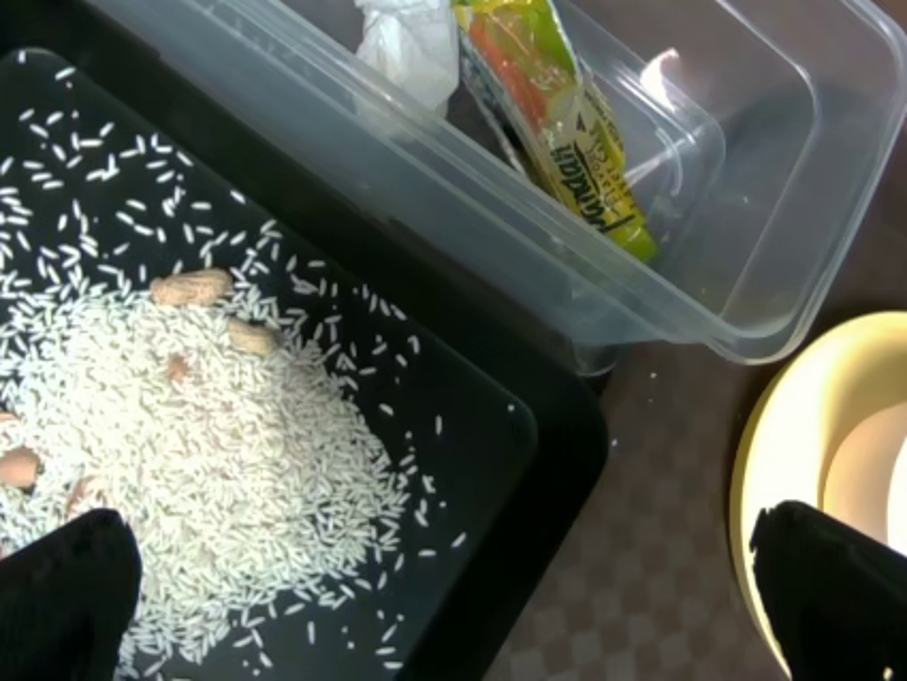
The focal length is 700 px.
the yellow-green snack wrapper @ (532, 86) horizontal side vs hand = Right
left or right the white tissue @ (408, 48) = Left
TCP to the white tissue @ (408, 48) along tool axis = 0.195 meters
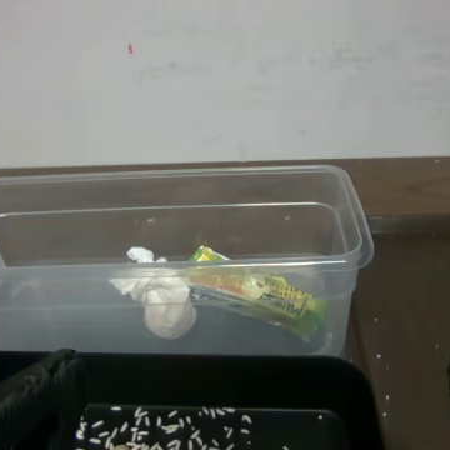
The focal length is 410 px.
the white tissue @ (160, 291) horizontal side vs hand = Left
TCP to the white tissue @ (160, 291) along tool axis = 0.129 meters
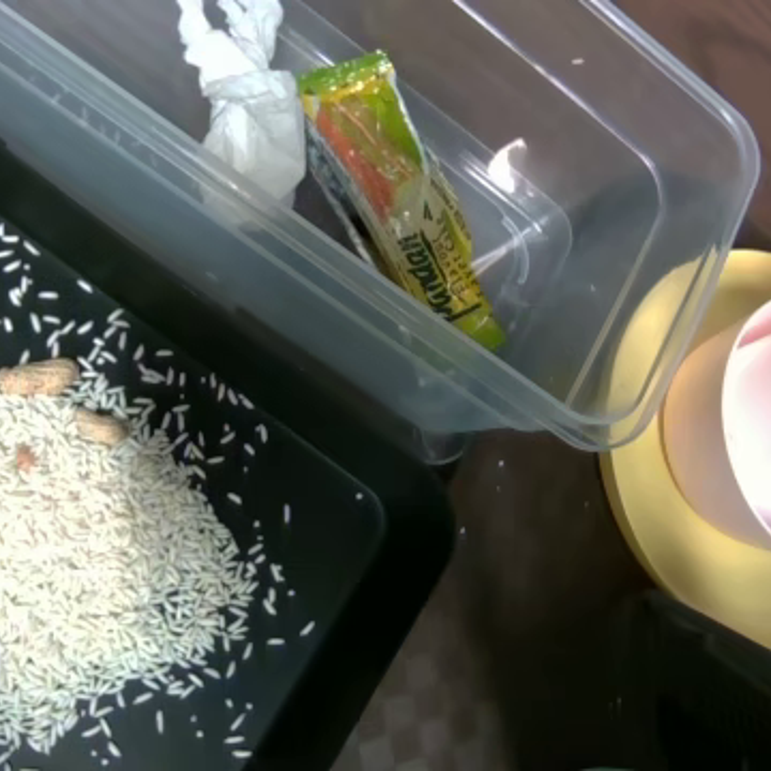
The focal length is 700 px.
the yellow-green snack wrapper @ (392, 200) horizontal side vs hand = Right
TCP to the yellow-green snack wrapper @ (392, 200) along tool axis = 0.213 meters
